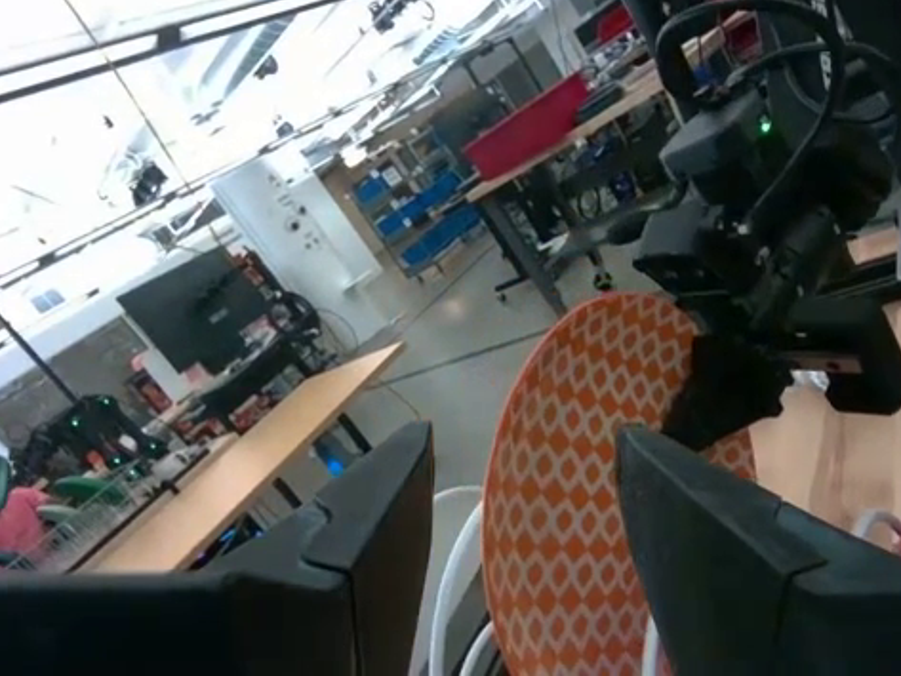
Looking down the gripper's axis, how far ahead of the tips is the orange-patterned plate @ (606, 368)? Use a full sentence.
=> To be level with the orange-patterned plate @ (606, 368), the gripper must still advance 7.1 inches.
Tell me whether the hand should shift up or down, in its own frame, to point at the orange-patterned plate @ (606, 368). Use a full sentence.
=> In the gripper frame, the vertical direction toward the orange-patterned plate @ (606, 368) is down.
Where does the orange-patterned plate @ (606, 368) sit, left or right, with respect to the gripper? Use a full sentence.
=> To line up with the orange-patterned plate @ (606, 368), the gripper must shift right.
